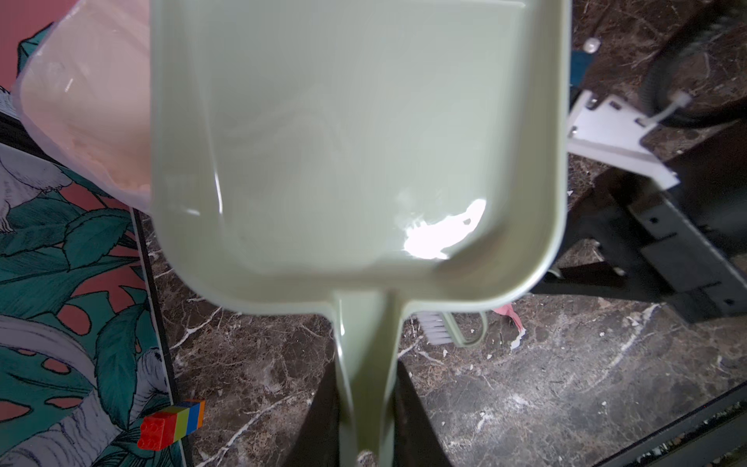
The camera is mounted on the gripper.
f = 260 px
Checking: how far is the coloured toy brick at x=172, y=422 from my camera right now? Answer: 338 millimeters.
For a two-finger grasp, how wide is the coloured toy brick at x=172, y=422? Answer: 43 millimeters.
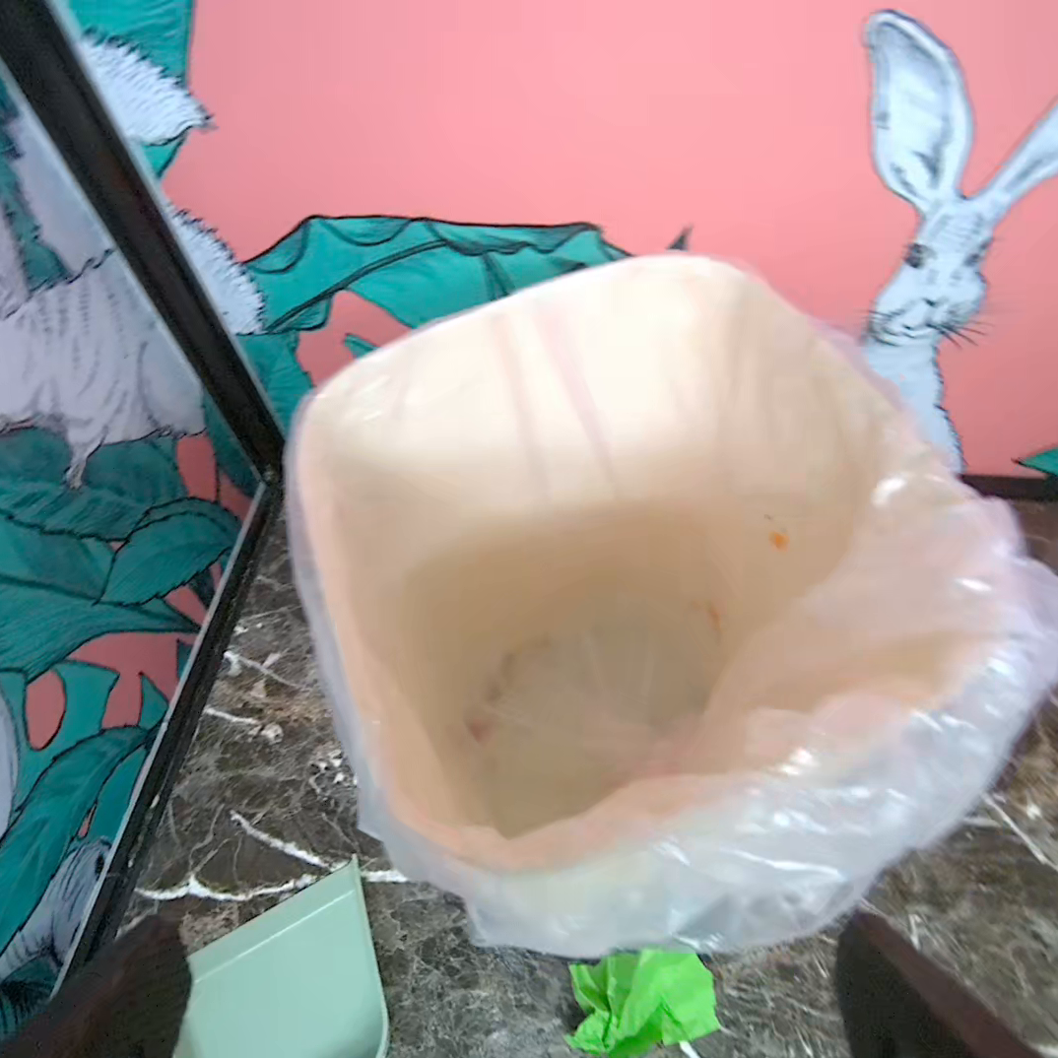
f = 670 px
Checking: how far is the lined cream bin at x=599, y=614 from my camera right now? Answer: 495 millimeters.
For a two-finger grasp, how wide is the lined cream bin at x=599, y=614? Answer: 211 millimeters.
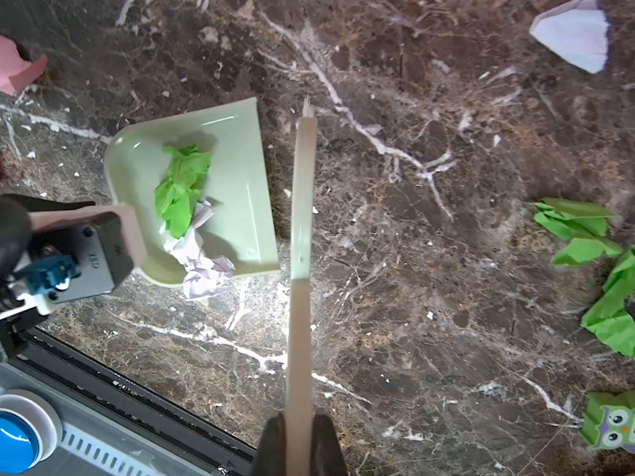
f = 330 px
Checking: how far is the small green owl block at x=626, y=427 from my camera right now? Answer: 313 millimeters.
